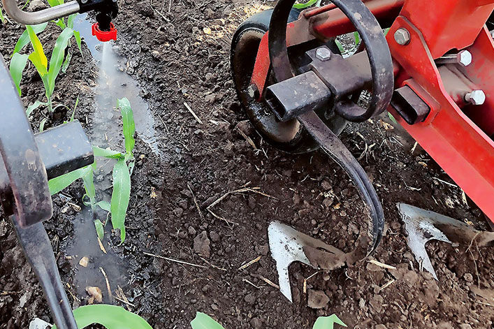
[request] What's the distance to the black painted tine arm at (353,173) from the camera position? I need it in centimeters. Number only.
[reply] 87.0
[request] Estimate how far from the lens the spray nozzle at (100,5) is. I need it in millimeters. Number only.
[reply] 997
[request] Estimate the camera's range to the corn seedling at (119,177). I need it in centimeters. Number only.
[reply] 99.6
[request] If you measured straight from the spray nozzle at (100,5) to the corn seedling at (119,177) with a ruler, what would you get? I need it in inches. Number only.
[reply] 10.4
